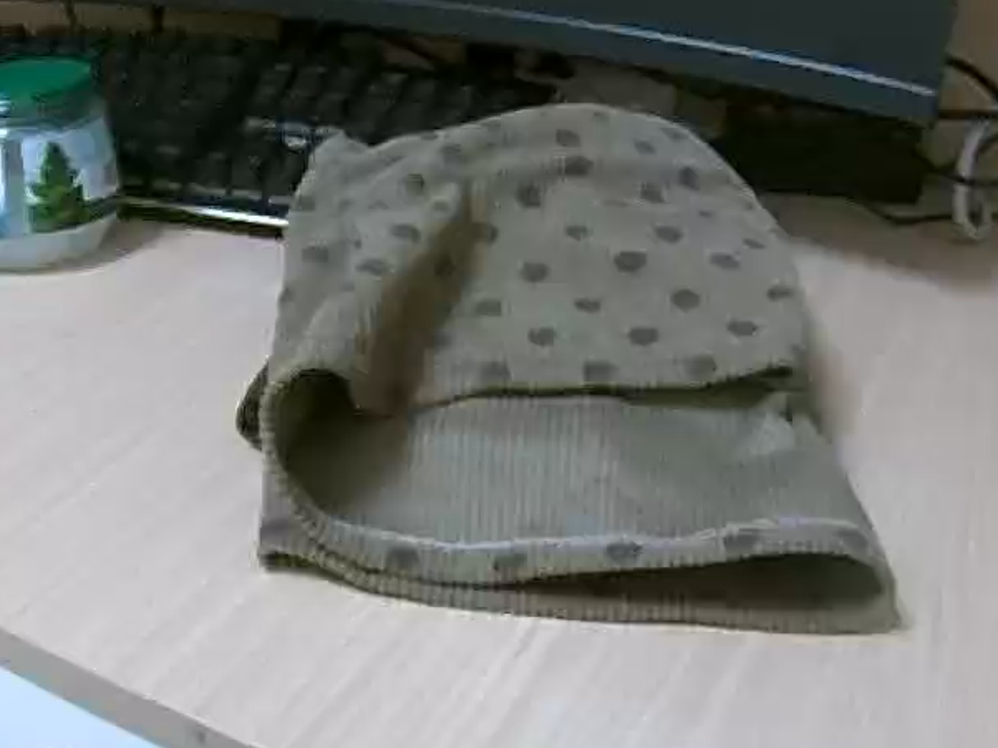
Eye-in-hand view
The width of the garment at pixel 537,372 is 153 mm.
The estimated depth of the black keyboard at pixel 216,125 from the camera is 556 mm.
Relative to the camera, the garment at pixel 537,372 sits at a depth of 354 mm.
